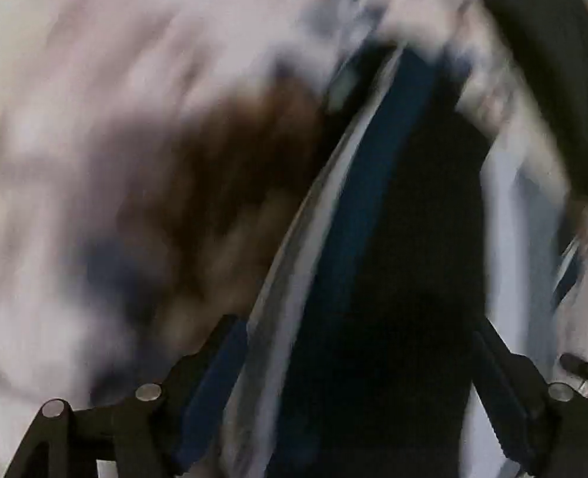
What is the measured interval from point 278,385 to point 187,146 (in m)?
0.093

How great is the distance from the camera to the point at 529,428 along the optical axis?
0.189 feet

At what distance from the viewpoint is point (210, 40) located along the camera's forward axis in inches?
4.96

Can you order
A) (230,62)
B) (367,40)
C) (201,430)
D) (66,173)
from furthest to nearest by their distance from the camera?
(367,40), (230,62), (66,173), (201,430)

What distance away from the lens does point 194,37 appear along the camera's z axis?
4.82 inches

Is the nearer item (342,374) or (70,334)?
(70,334)

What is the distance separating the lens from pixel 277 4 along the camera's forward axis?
0.138 m

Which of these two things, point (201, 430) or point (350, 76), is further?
point (350, 76)

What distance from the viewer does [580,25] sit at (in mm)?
272

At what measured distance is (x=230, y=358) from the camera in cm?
10.0

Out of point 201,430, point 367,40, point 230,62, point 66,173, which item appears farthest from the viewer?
point 367,40

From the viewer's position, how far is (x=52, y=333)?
104 millimetres

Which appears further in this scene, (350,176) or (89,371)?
(350,176)

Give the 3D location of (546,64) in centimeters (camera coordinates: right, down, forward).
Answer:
(21.2, -15.1, 22.9)

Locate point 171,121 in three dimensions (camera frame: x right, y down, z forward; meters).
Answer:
(-0.046, -0.042, 0.123)

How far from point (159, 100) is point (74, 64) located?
3.7cm

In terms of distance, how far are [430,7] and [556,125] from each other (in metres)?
0.187

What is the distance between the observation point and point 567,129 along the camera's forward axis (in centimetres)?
26.4

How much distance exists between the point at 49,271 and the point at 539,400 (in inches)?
5.81

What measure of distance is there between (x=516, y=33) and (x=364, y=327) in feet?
0.851

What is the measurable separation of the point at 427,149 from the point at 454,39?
9.9 cm

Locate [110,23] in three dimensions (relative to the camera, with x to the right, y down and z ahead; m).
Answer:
(-0.072, -0.077, 0.105)

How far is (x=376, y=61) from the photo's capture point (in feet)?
0.542
